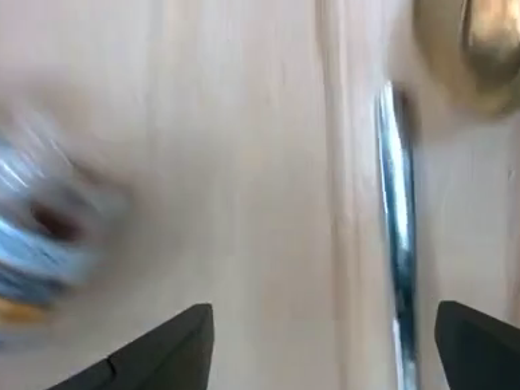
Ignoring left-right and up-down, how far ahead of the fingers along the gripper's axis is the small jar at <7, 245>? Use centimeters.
Something like 0.9 cm.
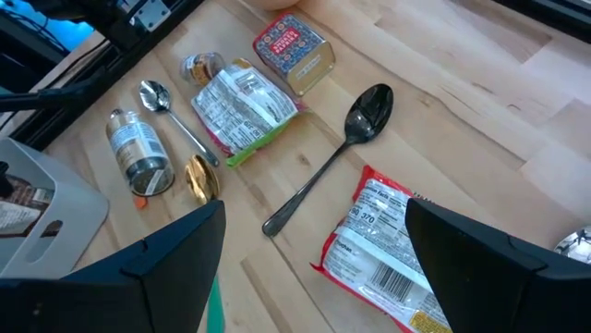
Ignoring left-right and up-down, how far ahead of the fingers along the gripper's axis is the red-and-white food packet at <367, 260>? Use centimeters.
Something like 11.5 cm.
